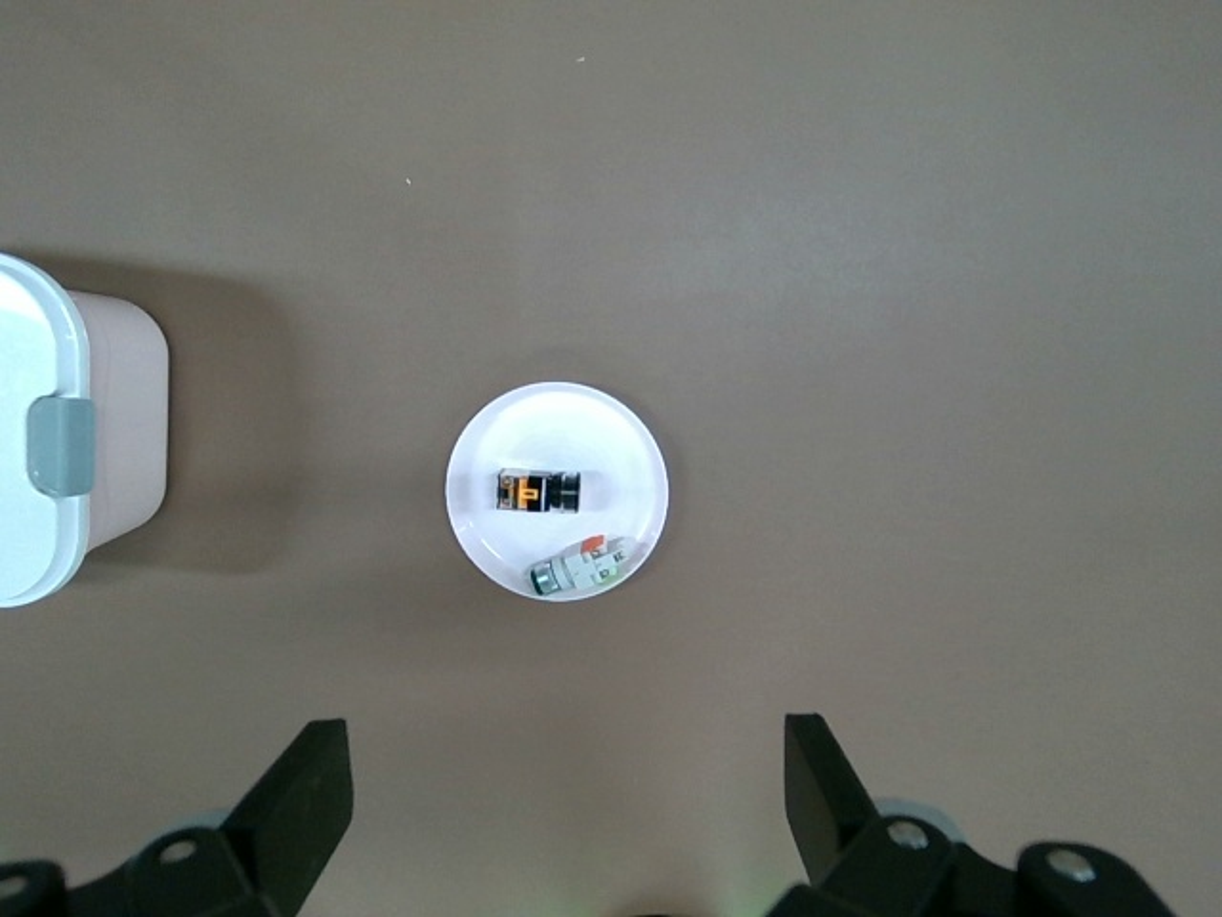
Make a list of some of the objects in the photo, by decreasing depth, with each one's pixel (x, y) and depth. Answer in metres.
white round plate: [541, 425], 0.617 m
black battery: [516, 490], 0.597 m
white plastic container: [84, 377], 0.482 m

